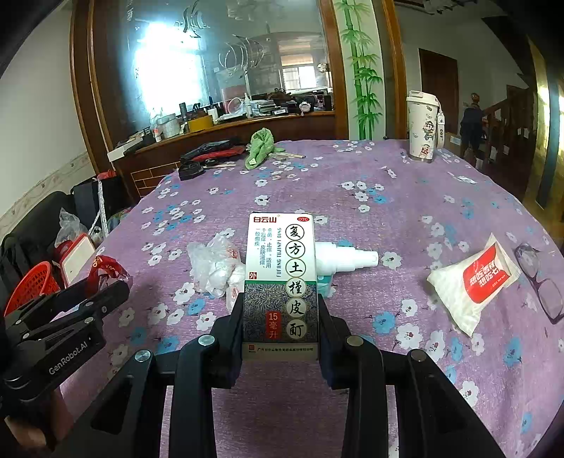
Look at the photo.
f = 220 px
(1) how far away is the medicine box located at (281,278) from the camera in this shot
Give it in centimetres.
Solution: 10.0 cm
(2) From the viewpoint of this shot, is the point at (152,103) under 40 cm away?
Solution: No
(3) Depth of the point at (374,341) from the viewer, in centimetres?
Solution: 14.5 cm
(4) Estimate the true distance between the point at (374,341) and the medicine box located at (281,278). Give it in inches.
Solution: 4.2 in
